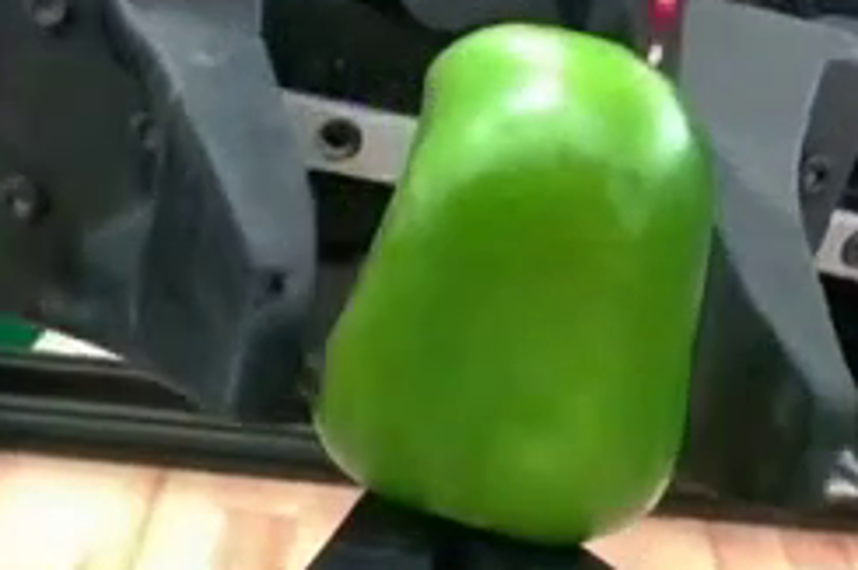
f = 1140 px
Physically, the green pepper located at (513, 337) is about 4 cm in length.
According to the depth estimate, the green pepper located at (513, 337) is 9 cm from the camera.
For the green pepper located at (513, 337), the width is 3 cm.
